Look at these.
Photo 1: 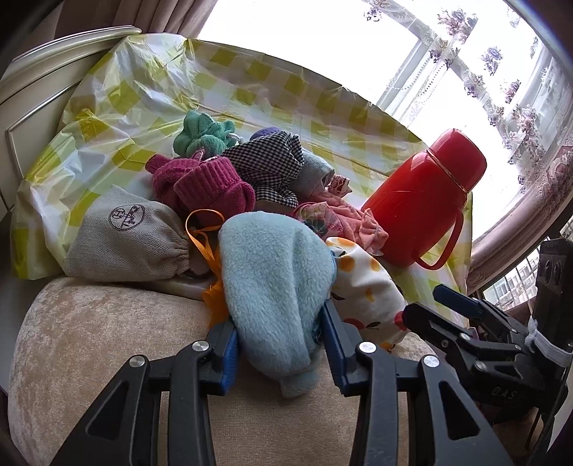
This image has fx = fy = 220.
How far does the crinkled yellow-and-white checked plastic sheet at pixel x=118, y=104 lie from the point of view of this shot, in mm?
Around 234 mm.
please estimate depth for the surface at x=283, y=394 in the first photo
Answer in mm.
Around 100 mm.
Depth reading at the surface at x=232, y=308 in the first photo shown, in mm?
Around 99 mm.
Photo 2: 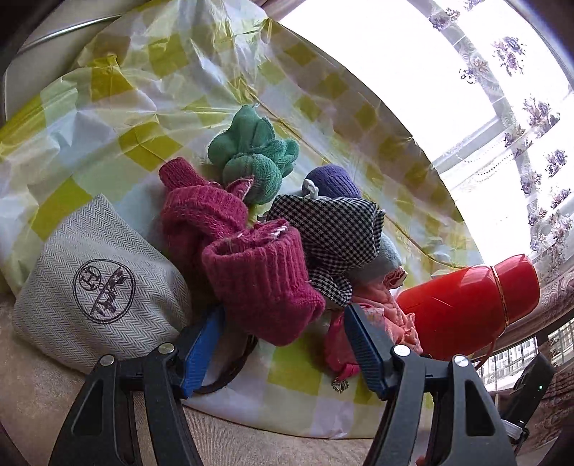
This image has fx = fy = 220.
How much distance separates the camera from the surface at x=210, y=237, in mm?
Around 134 mm.
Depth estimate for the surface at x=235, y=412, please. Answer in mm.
Around 120 mm.
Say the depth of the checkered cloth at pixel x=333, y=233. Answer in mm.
Around 156 mm.
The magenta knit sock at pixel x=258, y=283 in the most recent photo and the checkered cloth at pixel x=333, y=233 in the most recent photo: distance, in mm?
Around 76 mm.
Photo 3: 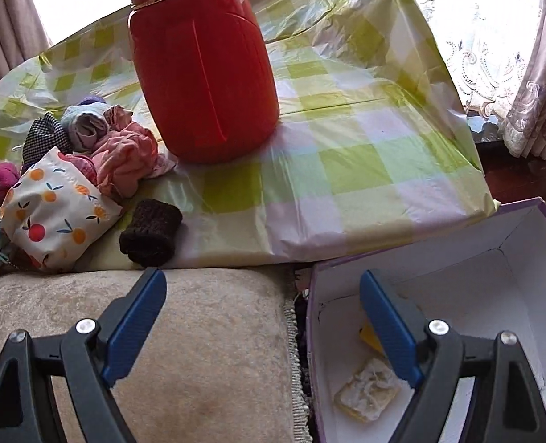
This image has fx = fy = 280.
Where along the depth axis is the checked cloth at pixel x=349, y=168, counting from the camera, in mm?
Around 238 mm.
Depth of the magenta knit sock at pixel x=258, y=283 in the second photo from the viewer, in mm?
Around 104 mm.
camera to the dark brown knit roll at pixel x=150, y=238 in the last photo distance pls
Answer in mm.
Around 190 mm.
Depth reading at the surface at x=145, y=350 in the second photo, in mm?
Around 79 mm.
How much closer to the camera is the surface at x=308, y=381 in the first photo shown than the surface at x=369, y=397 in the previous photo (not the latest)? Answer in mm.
92 mm.
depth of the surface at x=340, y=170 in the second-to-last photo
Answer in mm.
Around 264 mm.
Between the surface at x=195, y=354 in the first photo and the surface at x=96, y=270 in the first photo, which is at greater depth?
The surface at x=96, y=270 in the first photo.
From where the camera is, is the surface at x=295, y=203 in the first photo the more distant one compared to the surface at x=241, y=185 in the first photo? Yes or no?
Yes.
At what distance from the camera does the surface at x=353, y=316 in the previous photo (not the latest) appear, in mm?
Around 104 mm.
